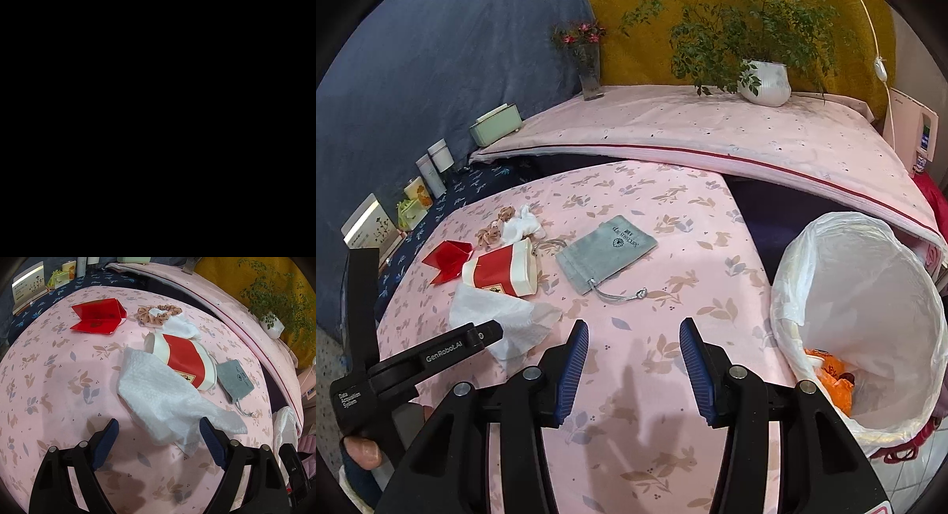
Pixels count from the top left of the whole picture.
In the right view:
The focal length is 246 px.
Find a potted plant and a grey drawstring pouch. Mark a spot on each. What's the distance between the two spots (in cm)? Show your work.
Potted plant: at (766, 79), depth ≈ 43.2 cm
Grey drawstring pouch: at (609, 249), depth ≈ 26.6 cm
Offset in the image plane ≈ 60.5 cm
Depth offset = 43.2 - 26.6 = 16.6 cm
Straight-line distance = sqrt(offset in the image plane^2 + depth offset^2) = sqrt(60.5^2 + 16.6^2) = 62.7 cm
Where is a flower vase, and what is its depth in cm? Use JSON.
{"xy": [589, 75], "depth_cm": 84.2}
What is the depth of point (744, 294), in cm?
19.9
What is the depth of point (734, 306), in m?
0.193
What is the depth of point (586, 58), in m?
0.779
